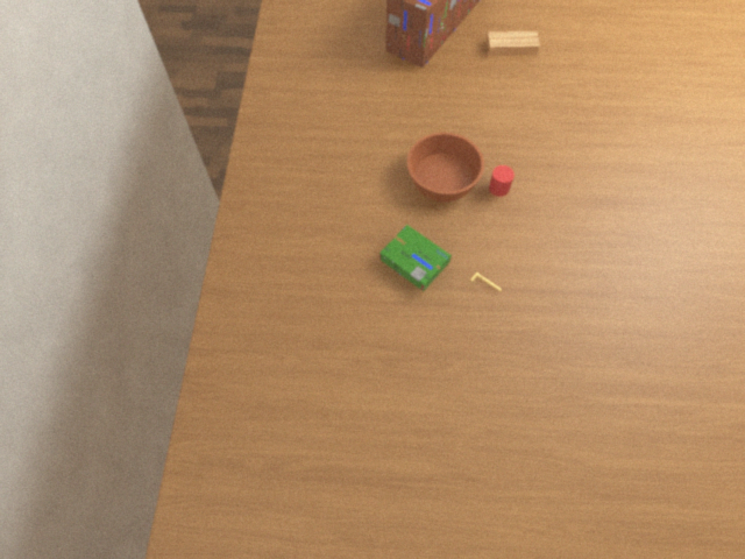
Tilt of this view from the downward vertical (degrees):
27
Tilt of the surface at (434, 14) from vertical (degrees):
1
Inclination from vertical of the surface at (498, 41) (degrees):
88
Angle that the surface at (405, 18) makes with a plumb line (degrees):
0
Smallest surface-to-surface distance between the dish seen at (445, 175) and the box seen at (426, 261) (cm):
5
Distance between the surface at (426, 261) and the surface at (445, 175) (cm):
14
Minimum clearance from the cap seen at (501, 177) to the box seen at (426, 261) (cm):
11
